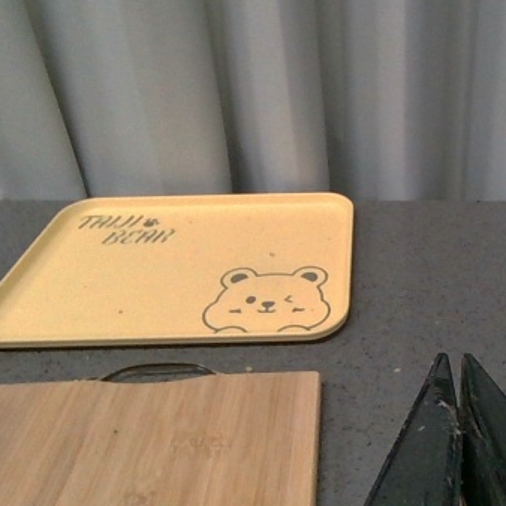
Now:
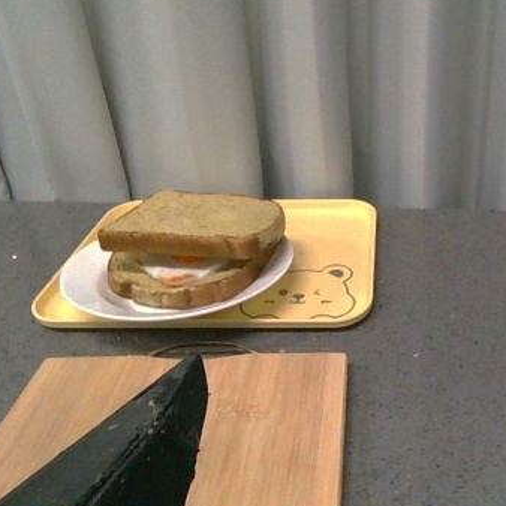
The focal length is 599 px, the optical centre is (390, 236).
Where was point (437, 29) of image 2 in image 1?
[416, 5]
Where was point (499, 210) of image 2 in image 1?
[486, 201]
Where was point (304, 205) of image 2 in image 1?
[275, 201]
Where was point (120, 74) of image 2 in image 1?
[67, 60]
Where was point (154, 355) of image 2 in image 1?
[105, 379]
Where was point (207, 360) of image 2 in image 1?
[163, 384]
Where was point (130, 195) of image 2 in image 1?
[87, 191]
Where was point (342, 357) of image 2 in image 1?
[314, 376]
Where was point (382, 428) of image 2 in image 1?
[359, 459]
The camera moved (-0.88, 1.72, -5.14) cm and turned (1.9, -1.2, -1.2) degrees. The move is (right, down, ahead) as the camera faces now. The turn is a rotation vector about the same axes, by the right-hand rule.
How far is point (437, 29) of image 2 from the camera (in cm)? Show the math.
Match in image 1: (416, 5)
Lens distortion: small
With the camera's turn undone = (416, 5) rotated by (-1.9, 1.2, 1.2) degrees = (433, 28)
Parallax in x = 433 − 437 = -4 px, too small to triangulate
Estimated depth ≈ 63.3 cm
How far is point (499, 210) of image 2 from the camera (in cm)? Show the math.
Match in image 1: (486, 201)
Lens distortion: small
With the camera's turn undone = (486, 201) rotated by (-1.9, 1.2, 1.2) degrees = (499, 223)
Parallax in y = 223 − 210 = 13 px
Pixels from centre = 223 − 236 = -13 px
Depth = (focal length × move down − pixels from centre × move ahead) ÷ parallax = (599 × 1.72 − (-13) × (-5.14)) ÷ 13 = (1030.28 − 66.82) ÷ 13 = 963.46 ÷ 13 = 74.1 cm
